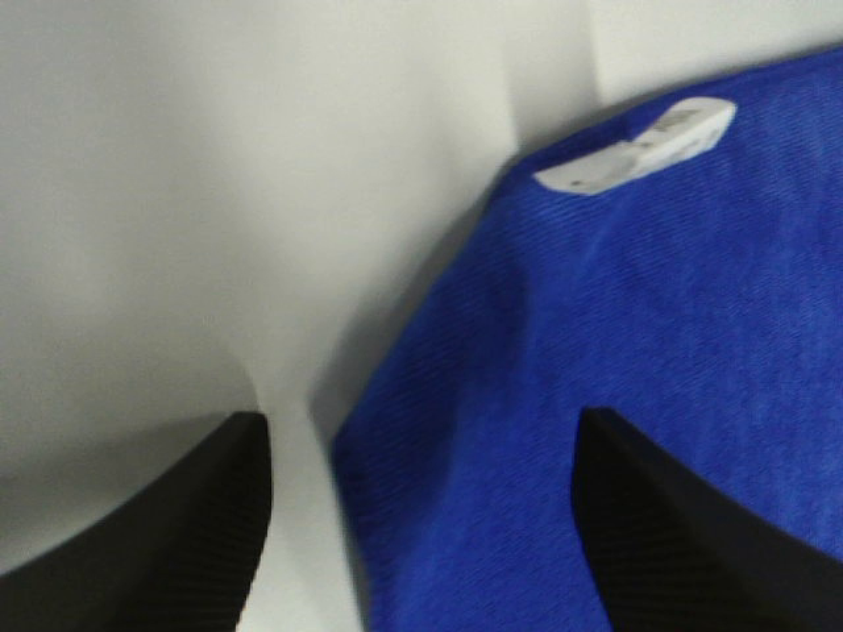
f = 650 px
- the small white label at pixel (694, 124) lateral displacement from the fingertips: 5 cm right.
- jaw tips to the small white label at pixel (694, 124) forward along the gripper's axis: 2 cm.
